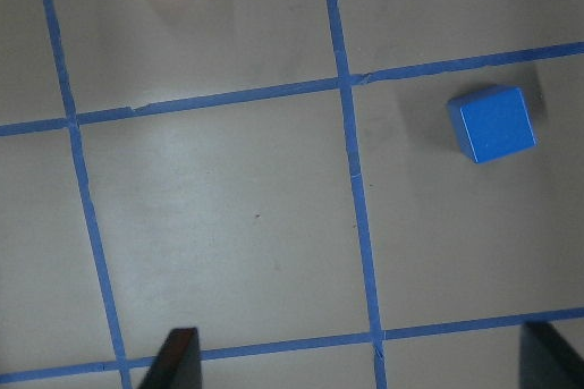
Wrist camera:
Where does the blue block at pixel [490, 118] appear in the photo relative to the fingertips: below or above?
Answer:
Above.
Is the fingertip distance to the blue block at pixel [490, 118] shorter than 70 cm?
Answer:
Yes.
